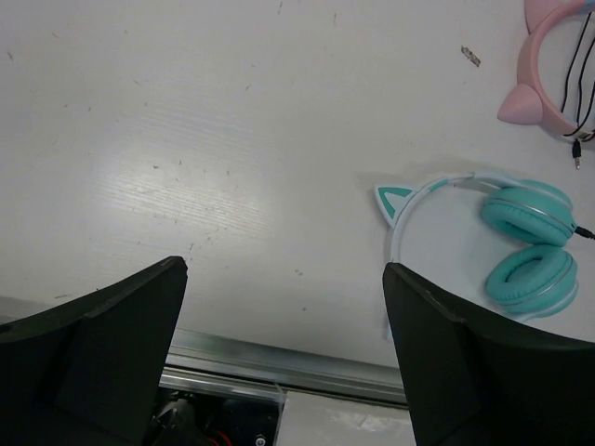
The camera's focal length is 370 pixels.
(1) Is the headphones near (525, 246) still farther away than 0.3 m along the line the tool tip is pointing?
Solution: No
(2) lateral delta fingertips to the headphones near (525, 246)
Measure in m. Roughly is fine. Reply in plain English.
Solution: 0.28 m to the right, approximately.
